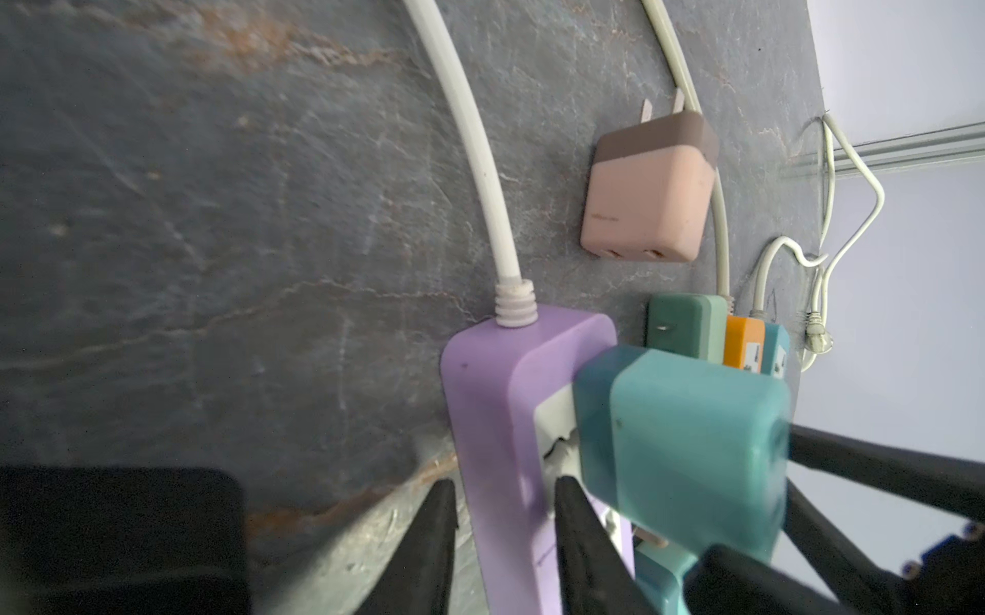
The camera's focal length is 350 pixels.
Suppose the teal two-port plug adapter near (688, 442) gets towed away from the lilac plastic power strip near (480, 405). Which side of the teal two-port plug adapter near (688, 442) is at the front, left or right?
right

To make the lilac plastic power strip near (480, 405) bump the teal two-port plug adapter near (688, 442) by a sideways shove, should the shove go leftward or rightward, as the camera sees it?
rightward

